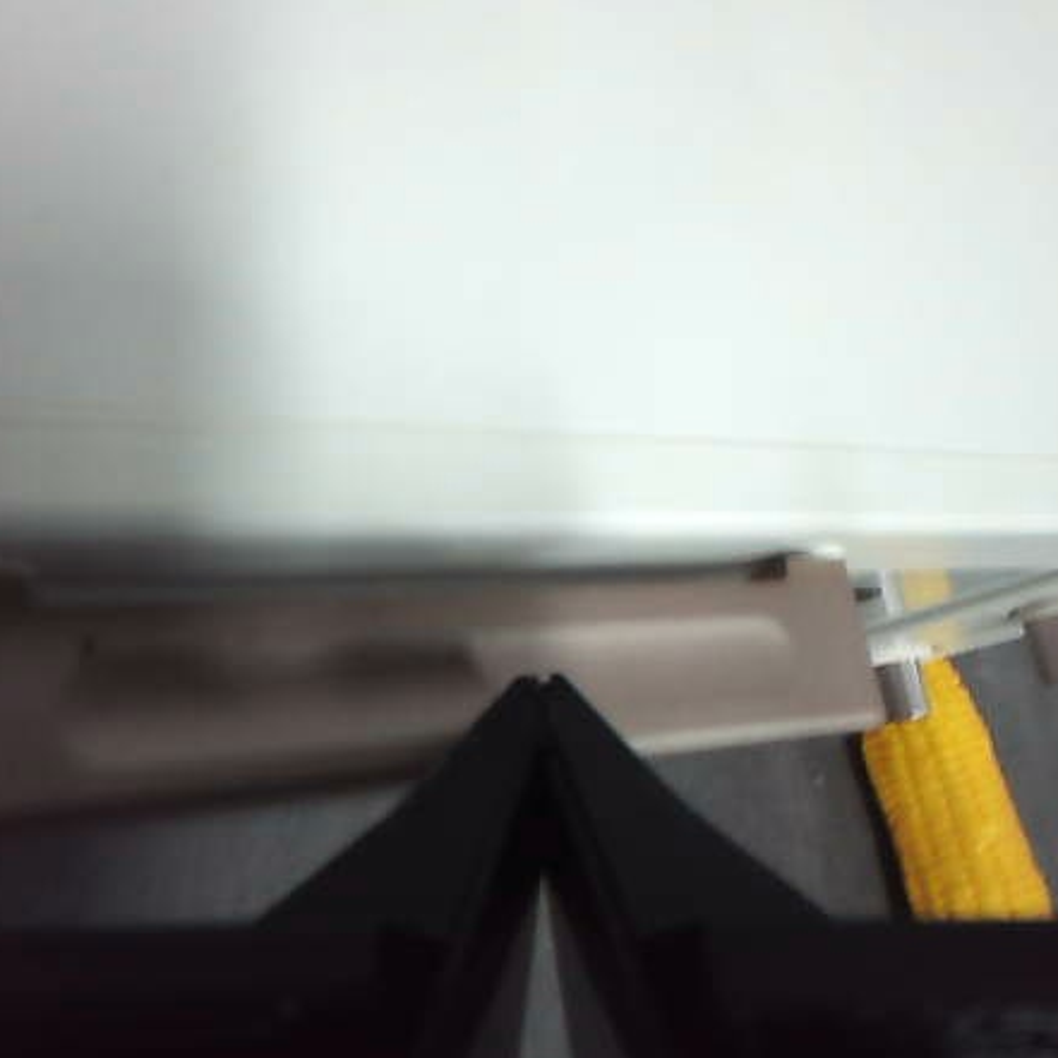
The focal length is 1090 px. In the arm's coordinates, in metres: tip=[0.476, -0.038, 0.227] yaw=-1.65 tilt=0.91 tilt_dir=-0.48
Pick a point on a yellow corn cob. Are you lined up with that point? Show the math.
Yellow corn cob: pixel (951, 790)
Spot straight below the gripper: (203, 916)
Gap right in the picture: about 0.242 m
Gap up in the picture: about 0.044 m
Picture right, in the arm's axes = (cos(yaw), sin(yaw)) = (cos(-1.65), sin(-1.65)) = (-0.079, -0.997)
Picture up, in the arm's axes = (-sin(yaw), cos(yaw)) = (0.997, -0.079)
Move = gap right * picture right + gap up * picture up = 0.242 * (-0.079, -0.997) + 0.044 * (0.997, -0.079) = (0.025, -0.245) m
Goal = tip + move = (0.476, -0.038) + (0.025, -0.245) = (0.501, -0.283) m
Distance to move = sqrt(0.025^2 + (-0.245)^2) = 0.246 m
Lined up (within 0.02 m)? 0.246 >= 0.02, so no
